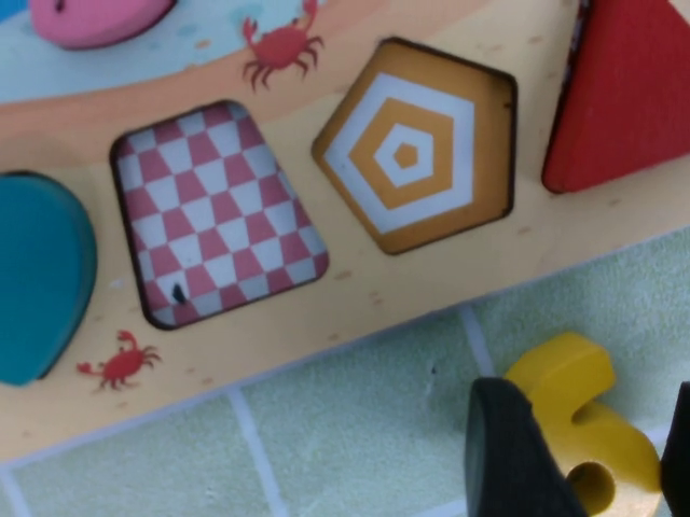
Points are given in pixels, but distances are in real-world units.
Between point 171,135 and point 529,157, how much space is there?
63 millimetres

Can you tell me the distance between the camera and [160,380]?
4.70 inches

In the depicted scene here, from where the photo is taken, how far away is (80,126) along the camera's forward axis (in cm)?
11.1

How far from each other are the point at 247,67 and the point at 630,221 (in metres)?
0.07

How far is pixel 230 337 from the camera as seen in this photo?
119 mm

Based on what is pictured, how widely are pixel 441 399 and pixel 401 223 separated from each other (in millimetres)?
36

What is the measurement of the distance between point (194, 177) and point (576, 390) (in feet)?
0.25

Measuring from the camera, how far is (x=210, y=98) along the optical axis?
112mm

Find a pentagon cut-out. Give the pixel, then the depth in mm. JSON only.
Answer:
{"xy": [415, 162], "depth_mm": 118}

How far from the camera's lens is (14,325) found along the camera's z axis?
0.11m

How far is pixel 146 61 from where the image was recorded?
0.11m

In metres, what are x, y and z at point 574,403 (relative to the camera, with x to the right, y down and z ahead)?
(0.039, 0.024, 0.115)

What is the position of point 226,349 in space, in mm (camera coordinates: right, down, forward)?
(-22, 15, 119)

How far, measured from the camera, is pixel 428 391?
128 millimetres

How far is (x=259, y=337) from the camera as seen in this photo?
11.9cm
